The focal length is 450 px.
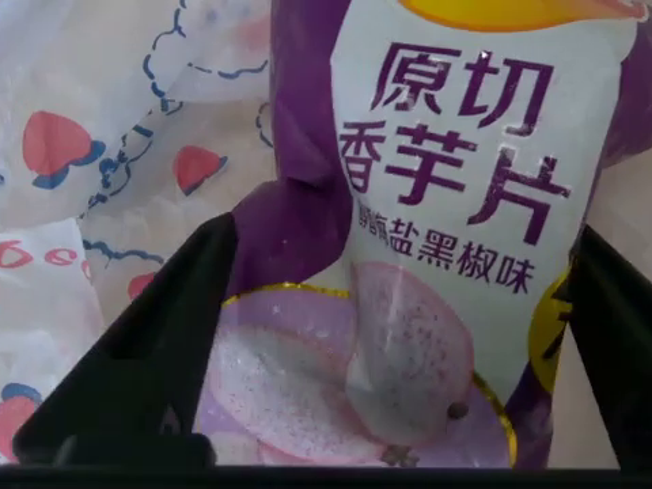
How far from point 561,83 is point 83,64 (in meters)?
0.152

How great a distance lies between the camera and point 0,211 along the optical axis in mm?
160

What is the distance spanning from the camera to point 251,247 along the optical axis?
0.118 metres

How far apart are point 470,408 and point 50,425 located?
7.1 cm

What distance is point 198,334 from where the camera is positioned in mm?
94

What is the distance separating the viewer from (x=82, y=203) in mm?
187

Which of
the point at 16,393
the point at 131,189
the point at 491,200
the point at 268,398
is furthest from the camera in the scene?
the point at 131,189

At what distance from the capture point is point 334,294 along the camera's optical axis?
0.334 feet

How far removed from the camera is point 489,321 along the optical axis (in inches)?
3.15

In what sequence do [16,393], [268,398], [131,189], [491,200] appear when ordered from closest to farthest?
[491,200]
[268,398]
[16,393]
[131,189]

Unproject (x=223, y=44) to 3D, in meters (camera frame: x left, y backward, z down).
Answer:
(0.044, -0.192, -0.086)

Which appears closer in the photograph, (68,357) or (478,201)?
(478,201)

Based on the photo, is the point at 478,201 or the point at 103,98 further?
the point at 103,98

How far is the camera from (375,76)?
8.8 cm

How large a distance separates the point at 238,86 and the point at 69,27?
0.235 feet

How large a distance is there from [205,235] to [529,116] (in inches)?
2.98

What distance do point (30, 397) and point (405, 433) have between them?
13.1cm

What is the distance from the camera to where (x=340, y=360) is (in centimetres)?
9.7

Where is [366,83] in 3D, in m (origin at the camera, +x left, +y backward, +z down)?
(-0.008, -0.090, -0.033)

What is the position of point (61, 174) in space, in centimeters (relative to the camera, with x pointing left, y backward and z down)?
(9.8, -17.1, -2.6)

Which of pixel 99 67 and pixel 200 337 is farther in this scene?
pixel 99 67

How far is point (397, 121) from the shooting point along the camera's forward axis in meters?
0.084

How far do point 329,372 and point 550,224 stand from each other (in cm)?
5.5
